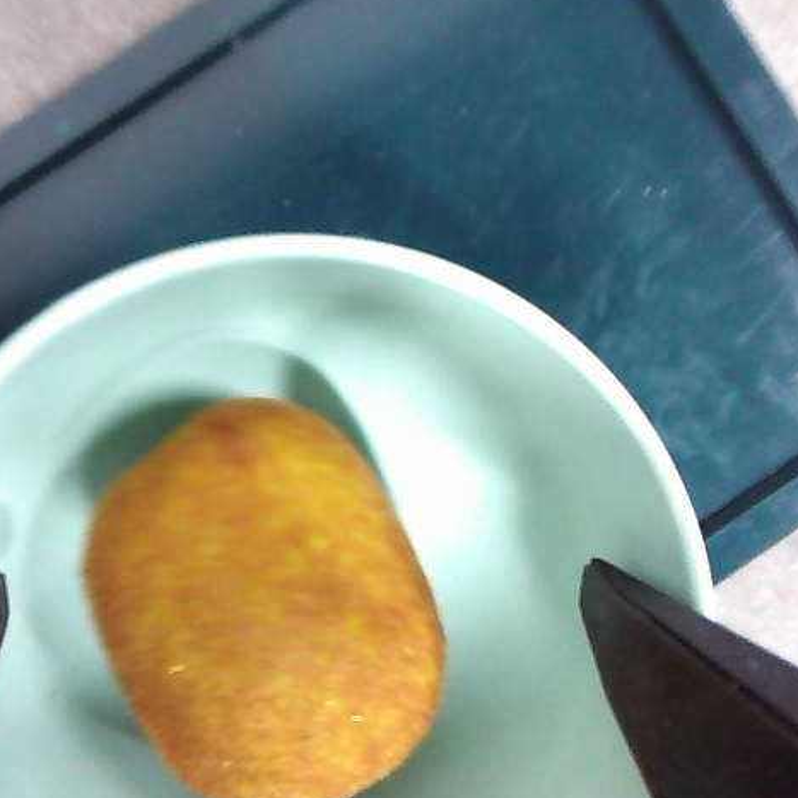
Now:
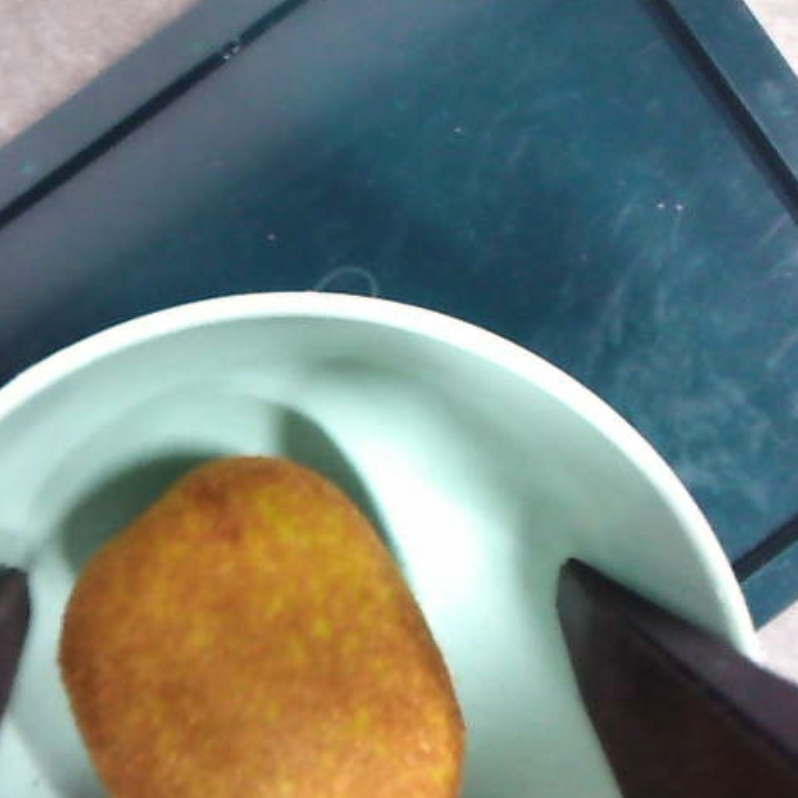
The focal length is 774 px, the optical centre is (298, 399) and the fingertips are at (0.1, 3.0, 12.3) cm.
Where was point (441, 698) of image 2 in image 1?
[425, 610]
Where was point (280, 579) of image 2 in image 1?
[283, 500]
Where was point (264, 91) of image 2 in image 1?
[289, 66]
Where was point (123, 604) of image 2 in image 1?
[143, 518]
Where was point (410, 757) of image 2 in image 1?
[396, 660]
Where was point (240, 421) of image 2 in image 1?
[248, 366]
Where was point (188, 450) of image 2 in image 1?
[201, 392]
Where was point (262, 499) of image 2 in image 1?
[267, 431]
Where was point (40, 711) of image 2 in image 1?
[60, 623]
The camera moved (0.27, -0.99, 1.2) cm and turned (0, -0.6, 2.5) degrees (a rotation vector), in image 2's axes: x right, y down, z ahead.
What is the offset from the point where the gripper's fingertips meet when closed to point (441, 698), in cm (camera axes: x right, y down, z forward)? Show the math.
Match in image 1: (425, 610)
Lens distortion: small
Without the rotation = (425, 610) rotated by (0, 0.6, -2.5) degrees = (442, 604)
Parallax in y = 604 - 698 = -94 px
Pixels from centre = 604 - 399 = 205 px
Depth = (focal length * move down - pixels from centre * move ahead) / parallax = (774 * (-0.99) - 205 * 1.2) / (-94) = (-766.26 - 246) / (-94) = -1012.26 / (-94) = 10.8 cm
Right of the camera = (x - centre x) * depth / focal length = (441 - 298) * 10.8 / 774 = 2.0 cm
Down from the camera = (y - centre y) * depth / focal length = (698 - 399) * 10.8 / 774 = 4.2 cm
Offset = (right, down, depth) - fingertips = (2.0, 4.2, 10.8) - (0.1, 3.0, 12.3) = (1.9, 1.2, -1.5) cm
Between the fingers? yes
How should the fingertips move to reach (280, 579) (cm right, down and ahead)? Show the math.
Match in image 1: (283, 500)
Lens distortion: small
Without the rotation = (283, 500) rotated by (0, 0.6, -2.5) degrees = (296, 500)
Parallax in y = 500 - 579 = -79 px
Pixels from centre = 500 - 399 = 101 px
Depth = (focal length * move down - pixels from centre * move ahead) / parallax = (774 * (-0.99) - 101 * 1.2) / (-79) = (-766.26 - 121.2) / (-79) = -887.46 / (-79) = 11.2 cm
Right of the camera = (x - centre x) * depth / focal length = (280 - 298) * 11.2 / 774 = -0.3 cm
Down from the camera = (y - centre y) * depth / focal length = (579 - 399) * 11.2 / 774 = 2.6 cm
Offset = (right, down, depth) - fingertips = (-0.3, 2.6, 11.2) - (0.1, 3.0, 12.3) = (-0.4, -0.4, -1.1) cm
Between the fingers? yes
